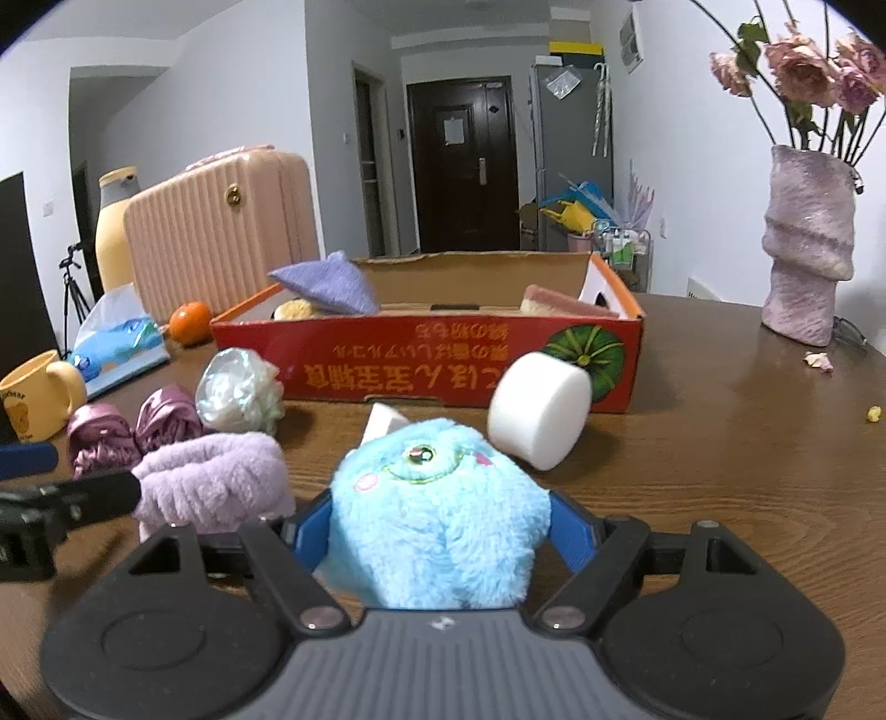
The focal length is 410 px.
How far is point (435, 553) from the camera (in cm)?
11.4
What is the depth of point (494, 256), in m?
0.45
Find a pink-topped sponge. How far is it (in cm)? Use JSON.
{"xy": [554, 302], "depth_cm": 28.9}
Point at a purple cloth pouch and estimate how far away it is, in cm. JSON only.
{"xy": [331, 288], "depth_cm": 31.9}
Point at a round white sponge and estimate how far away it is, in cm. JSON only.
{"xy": [540, 410], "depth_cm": 19.9}
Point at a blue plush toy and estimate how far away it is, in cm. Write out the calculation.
Pixel: (437, 515)
Opposite edges: (331, 502), (548, 532)
Span in the image = √((548 - 331)² + (532 - 502)²) = 219 px
Physical span ≈ 7.1 cm
Depth = focal length · physical span / span in the image = 410 · 7.1 / 219 = 13.3 cm
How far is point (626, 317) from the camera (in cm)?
26.5
